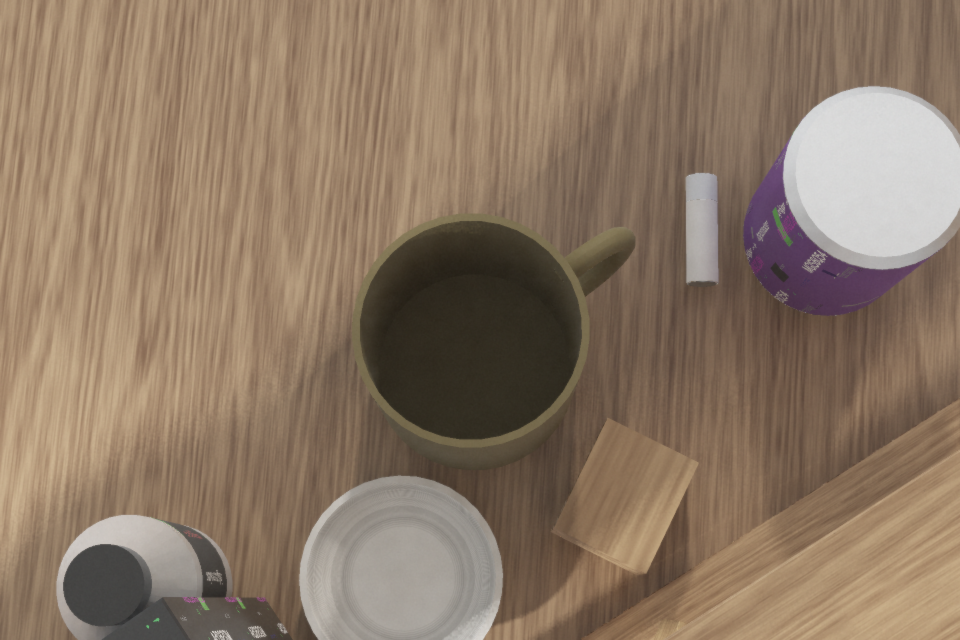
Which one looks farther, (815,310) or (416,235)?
(815,310)

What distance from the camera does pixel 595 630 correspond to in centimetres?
67.9

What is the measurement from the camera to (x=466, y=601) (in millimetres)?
682

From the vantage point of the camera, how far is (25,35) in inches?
29.05

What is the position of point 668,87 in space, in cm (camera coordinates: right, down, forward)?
(8.8, -10.9, 73.0)

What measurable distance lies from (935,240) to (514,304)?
0.633 feet

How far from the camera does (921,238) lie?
0.604m

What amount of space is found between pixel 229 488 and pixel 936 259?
33.7 centimetres

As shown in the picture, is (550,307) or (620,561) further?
(550,307)

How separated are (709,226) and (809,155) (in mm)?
100

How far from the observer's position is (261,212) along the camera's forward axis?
72.2cm

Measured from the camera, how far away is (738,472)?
0.698 m

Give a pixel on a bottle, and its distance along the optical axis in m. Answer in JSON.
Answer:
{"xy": [135, 572], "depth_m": 0.575}

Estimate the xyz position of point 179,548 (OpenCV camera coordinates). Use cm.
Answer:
(-11.7, 8.9, 60.9)

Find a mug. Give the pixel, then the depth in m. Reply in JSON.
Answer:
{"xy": [478, 334], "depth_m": 0.706}

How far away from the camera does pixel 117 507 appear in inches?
27.50

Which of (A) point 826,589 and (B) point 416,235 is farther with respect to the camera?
(B) point 416,235

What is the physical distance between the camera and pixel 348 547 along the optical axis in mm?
688

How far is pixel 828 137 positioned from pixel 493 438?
6.93 inches
